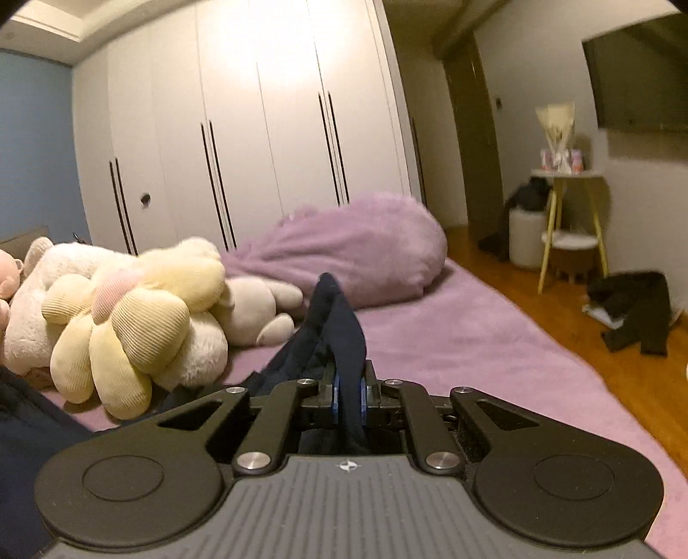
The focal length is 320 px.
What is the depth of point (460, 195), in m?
3.500
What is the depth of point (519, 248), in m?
2.137
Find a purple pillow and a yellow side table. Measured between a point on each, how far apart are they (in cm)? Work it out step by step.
Purple pillow: pixel (357, 245), depth: about 75.6 cm
Yellow side table: pixel (571, 241), depth: about 166.3 cm
Offset across the image: about 141.3 cm
Depth offset = 166.3 - 75.6 = 90.7 cm
Total distance = sqrt(offset across the image^2 + depth offset^2) = sqrt(141.3^2 + 90.7^2) = 167.9 cm
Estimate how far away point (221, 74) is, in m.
1.863
